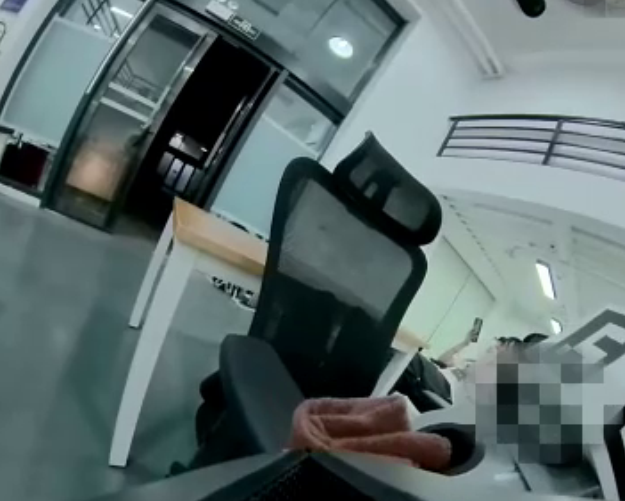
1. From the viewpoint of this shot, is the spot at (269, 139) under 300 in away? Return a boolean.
True
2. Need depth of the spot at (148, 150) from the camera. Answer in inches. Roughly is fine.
Approx. 106 in.
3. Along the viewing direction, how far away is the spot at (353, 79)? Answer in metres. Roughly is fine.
Approx. 3.40 m.
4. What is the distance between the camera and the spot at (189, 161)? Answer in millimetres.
Approx. 2930 mm.
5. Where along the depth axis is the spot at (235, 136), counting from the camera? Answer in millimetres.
Approx. 2899 mm.
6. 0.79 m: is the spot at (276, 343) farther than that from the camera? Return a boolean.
False
